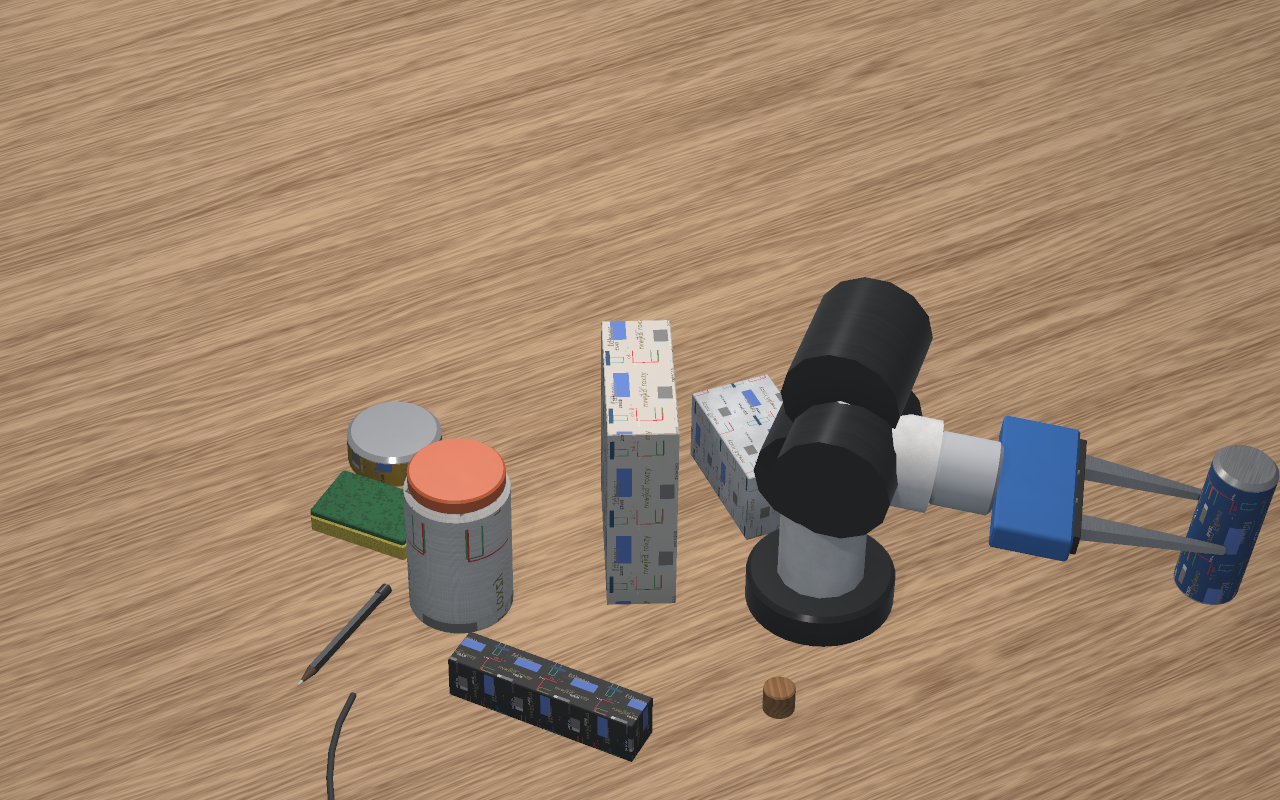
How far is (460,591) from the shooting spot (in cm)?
253.2

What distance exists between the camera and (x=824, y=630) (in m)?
2.545

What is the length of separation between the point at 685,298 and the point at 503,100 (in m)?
0.383

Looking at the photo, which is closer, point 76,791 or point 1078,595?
point 76,791

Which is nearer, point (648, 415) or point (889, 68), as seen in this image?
point (648, 415)

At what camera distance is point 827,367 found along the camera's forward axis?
2.377 metres

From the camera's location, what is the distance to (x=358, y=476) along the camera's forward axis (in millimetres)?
2688

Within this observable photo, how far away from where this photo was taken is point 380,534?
2.631 metres

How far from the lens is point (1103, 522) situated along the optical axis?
7.841 feet

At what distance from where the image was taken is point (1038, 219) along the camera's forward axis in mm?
3030

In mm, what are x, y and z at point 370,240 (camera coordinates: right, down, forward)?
(-266, -157, 2994)

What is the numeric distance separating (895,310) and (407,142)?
852 mm

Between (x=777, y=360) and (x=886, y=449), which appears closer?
(x=886, y=449)

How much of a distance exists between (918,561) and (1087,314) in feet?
1.298

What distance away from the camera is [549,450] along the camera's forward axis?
2.754m

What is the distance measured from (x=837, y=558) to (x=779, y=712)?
14.0cm

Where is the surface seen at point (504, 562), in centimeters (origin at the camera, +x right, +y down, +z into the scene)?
(-11.3, 13.6, 254.2)

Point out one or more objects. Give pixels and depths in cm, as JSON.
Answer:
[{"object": "box", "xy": [639, 461], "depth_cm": 249.6}]
